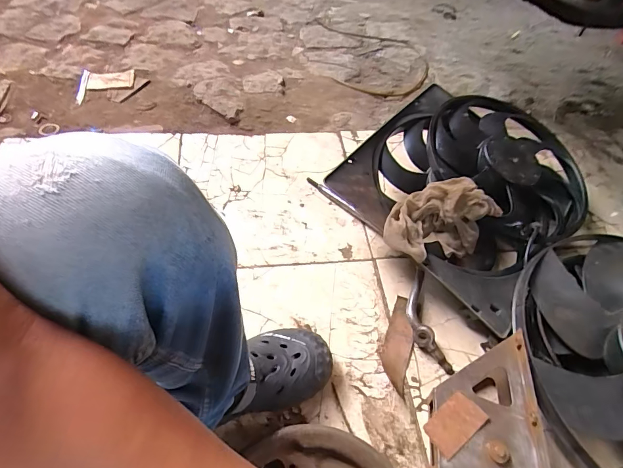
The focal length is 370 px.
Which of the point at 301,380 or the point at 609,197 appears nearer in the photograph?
the point at 301,380

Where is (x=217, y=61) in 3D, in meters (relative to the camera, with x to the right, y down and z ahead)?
(-0.260, -0.475, 1.018)

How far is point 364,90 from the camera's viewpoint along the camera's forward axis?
102.4 cm

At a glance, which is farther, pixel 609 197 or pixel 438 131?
pixel 609 197

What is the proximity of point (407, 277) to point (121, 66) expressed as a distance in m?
0.882

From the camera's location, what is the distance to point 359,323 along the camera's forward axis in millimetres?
663

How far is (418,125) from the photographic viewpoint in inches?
31.04

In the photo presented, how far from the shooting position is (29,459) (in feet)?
0.549

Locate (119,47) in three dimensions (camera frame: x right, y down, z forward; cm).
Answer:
(-50.8, -49.2, 97.7)

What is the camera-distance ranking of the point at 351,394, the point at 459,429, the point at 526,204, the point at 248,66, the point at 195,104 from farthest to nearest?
the point at 248,66, the point at 195,104, the point at 526,204, the point at 351,394, the point at 459,429

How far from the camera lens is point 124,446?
7.18 inches

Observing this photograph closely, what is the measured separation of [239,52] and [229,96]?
0.186 m

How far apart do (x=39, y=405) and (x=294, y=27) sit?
118.0cm

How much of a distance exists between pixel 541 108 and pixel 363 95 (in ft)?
1.537

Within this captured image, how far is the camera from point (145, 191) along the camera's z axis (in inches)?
8.10

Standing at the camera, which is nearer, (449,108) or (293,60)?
(449,108)

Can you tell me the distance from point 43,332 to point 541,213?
31.79 inches

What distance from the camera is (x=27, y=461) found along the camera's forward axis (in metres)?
0.167

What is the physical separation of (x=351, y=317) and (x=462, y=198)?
28.8cm

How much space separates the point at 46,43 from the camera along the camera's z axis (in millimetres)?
955

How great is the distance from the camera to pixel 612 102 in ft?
3.205

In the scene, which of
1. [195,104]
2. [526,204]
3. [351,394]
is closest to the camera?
[351,394]

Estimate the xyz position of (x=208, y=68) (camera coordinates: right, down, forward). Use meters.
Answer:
(-0.275, -0.441, 0.987)
